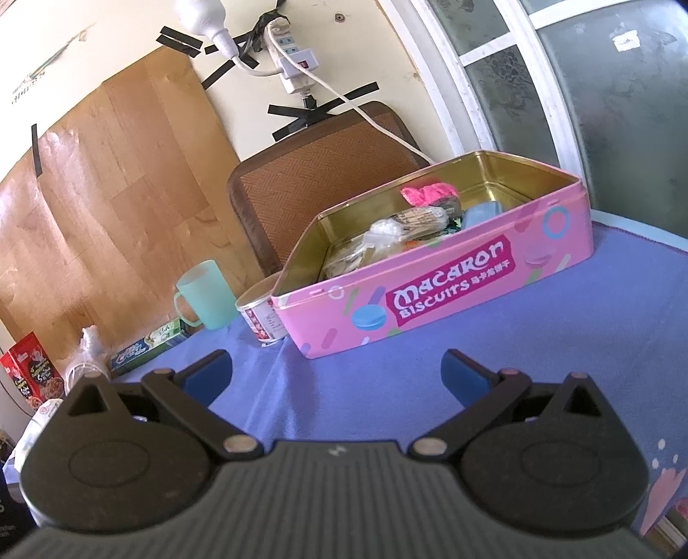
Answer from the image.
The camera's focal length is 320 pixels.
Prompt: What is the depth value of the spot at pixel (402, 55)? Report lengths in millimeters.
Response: 562 mm

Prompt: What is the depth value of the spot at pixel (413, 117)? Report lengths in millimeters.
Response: 604 mm

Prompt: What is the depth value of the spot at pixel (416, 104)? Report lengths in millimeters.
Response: 598 mm

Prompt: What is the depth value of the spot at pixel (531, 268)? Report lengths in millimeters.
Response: 227 mm

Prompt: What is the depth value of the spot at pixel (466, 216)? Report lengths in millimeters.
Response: 333 mm

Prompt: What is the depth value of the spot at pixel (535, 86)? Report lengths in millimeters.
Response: 328 mm

